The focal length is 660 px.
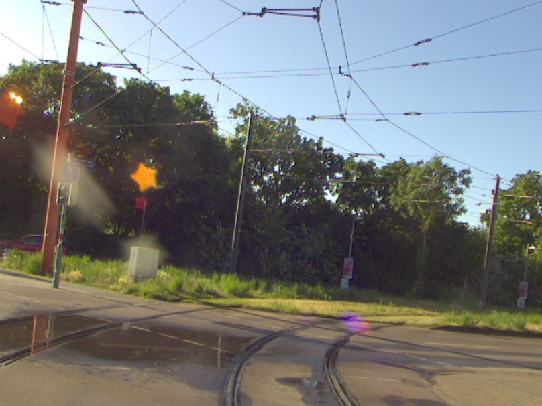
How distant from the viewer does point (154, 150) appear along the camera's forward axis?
51.4 m

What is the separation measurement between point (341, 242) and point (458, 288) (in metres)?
14.5

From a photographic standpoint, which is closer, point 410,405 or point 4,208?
point 410,405

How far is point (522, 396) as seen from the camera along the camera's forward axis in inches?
448

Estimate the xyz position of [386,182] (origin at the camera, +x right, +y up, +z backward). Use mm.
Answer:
(9843, 1593, -58257)

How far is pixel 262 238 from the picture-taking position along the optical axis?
52.7 m

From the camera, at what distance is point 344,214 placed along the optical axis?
64.1 metres

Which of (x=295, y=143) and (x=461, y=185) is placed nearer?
(x=461, y=185)

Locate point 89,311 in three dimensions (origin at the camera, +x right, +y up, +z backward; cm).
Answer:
(-425, -245, -1507)

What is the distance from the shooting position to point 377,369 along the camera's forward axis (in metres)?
12.4

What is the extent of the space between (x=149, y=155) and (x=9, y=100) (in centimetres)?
1079

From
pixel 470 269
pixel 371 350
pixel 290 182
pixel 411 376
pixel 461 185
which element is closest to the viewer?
pixel 411 376

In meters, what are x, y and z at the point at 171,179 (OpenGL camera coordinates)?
(-6.83, 1.47, -44.84)

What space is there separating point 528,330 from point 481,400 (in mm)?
16909

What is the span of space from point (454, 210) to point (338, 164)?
59.1 ft

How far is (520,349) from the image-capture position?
2079 centimetres

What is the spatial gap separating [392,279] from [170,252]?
20.6m

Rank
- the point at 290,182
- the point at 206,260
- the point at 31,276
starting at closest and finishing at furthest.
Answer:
the point at 31,276
the point at 206,260
the point at 290,182

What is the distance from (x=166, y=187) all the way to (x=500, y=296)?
38592 mm

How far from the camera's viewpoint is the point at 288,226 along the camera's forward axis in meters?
58.4

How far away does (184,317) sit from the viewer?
16.6 m

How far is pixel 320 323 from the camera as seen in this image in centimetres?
2055
